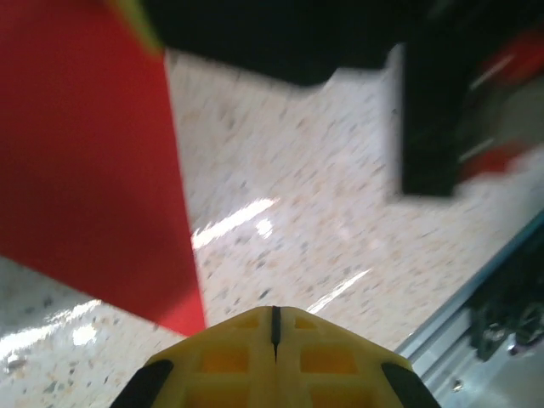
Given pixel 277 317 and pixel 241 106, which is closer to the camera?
pixel 277 317

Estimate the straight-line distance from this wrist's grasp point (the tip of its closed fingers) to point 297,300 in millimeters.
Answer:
62

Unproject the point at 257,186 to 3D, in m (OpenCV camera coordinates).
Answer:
(-0.005, -0.007, 0.128)

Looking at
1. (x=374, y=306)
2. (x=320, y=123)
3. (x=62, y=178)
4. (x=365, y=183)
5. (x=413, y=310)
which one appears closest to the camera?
(x=62, y=178)

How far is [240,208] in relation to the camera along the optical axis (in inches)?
4.99

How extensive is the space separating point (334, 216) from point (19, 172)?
11.8cm

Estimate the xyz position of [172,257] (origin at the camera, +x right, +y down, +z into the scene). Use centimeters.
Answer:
(-3.5, 1.9, 11.7)

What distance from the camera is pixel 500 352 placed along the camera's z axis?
1.010 ft

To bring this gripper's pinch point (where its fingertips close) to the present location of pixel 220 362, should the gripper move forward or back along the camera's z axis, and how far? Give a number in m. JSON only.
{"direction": "back", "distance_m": 0.022}

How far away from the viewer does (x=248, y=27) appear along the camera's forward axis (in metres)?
0.058

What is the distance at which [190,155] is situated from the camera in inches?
4.40

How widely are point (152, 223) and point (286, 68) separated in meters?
0.072

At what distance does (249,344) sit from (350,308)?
0.392 ft

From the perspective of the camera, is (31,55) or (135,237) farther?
(135,237)

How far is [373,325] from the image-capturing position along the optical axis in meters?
0.191

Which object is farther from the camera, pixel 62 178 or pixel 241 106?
pixel 241 106

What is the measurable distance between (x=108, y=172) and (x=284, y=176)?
0.211ft

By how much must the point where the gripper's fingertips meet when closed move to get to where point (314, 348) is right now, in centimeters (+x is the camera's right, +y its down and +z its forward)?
(0.8, -0.4, -2.4)

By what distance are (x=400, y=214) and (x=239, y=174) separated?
102 millimetres

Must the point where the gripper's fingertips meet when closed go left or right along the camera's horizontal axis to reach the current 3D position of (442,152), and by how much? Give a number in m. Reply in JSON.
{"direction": "right", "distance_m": 0.020}

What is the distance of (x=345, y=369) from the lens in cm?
6.8

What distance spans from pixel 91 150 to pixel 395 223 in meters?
0.148

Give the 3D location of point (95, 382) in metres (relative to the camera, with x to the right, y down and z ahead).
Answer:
(-0.061, 0.062, 0.112)

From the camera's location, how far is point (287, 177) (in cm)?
13.5

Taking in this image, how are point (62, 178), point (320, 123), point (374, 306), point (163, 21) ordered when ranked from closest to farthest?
point (163, 21) < point (62, 178) < point (320, 123) < point (374, 306)

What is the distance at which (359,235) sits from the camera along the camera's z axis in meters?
0.166

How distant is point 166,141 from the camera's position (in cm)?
10.7
